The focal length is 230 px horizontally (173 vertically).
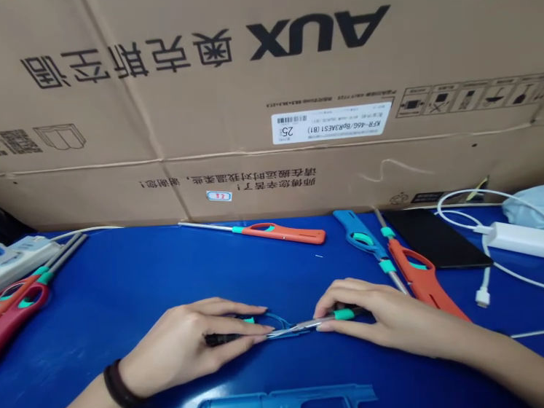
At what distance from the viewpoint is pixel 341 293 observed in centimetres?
23.5

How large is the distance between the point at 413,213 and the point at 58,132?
2.018 ft

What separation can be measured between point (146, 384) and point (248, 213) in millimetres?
344

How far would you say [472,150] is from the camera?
38.4cm

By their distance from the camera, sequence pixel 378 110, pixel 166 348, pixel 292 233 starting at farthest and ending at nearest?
1. pixel 292 233
2. pixel 378 110
3. pixel 166 348

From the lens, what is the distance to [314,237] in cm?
37.5

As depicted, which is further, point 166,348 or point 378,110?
point 378,110

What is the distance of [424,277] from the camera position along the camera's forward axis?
29.6 cm

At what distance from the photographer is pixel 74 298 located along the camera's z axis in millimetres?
288

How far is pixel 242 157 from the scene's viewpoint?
13.88 inches

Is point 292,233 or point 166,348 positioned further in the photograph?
point 292,233

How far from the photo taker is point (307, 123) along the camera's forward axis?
0.325 metres

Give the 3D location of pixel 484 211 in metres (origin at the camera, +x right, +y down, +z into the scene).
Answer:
(0.387, 0.022, 0.475)

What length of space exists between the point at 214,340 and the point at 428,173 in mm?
432

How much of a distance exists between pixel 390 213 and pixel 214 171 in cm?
35.7

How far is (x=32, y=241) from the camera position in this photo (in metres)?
0.372

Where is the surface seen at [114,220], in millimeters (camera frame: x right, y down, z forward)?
(-320, 45, 441)

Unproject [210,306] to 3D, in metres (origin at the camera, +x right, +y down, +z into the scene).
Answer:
(-0.061, 0.135, 0.214)

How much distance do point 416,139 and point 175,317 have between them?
1.355 feet

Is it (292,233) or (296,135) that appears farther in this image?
(292,233)

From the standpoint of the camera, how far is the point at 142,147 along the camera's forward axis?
0.334 metres

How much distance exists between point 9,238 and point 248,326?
0.570m

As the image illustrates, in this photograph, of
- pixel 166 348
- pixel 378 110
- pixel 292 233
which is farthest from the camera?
pixel 292 233
